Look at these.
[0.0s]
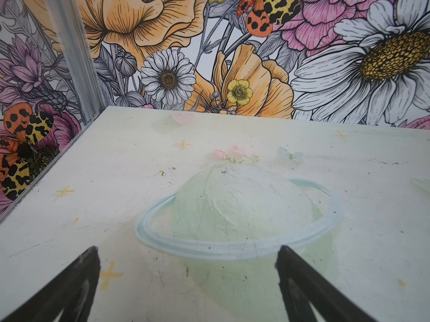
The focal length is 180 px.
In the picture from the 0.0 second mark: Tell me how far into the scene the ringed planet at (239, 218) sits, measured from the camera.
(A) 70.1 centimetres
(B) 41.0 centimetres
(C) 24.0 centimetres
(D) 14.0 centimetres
C

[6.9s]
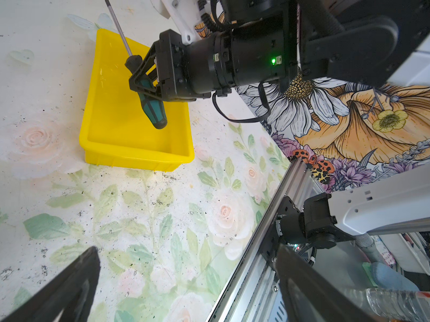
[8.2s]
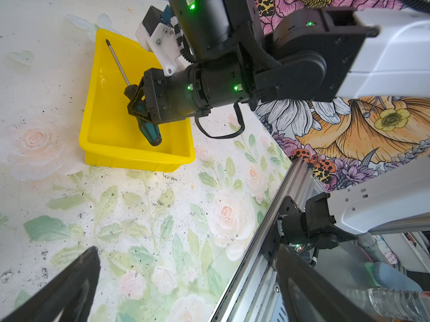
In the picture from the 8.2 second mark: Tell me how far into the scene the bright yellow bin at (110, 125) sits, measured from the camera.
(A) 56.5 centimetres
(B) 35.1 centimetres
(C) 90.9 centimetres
B

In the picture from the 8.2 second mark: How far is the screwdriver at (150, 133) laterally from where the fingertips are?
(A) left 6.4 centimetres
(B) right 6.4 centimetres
A

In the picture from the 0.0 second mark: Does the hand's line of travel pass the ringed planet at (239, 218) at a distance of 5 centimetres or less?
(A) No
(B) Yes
A

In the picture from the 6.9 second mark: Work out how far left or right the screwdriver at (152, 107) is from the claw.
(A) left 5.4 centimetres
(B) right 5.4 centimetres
A

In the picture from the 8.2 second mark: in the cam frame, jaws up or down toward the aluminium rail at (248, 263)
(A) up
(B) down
B

